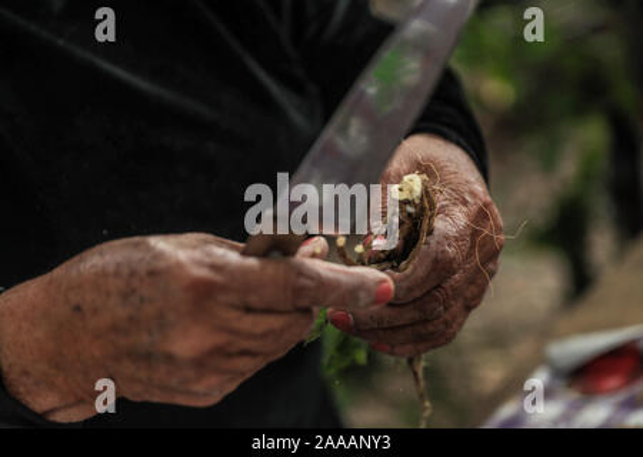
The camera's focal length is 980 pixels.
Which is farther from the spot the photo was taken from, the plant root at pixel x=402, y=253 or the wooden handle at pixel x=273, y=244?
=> the plant root
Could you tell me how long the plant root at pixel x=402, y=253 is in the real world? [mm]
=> 136 mm
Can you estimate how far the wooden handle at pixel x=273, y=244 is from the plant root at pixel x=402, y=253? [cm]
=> 11.9 cm
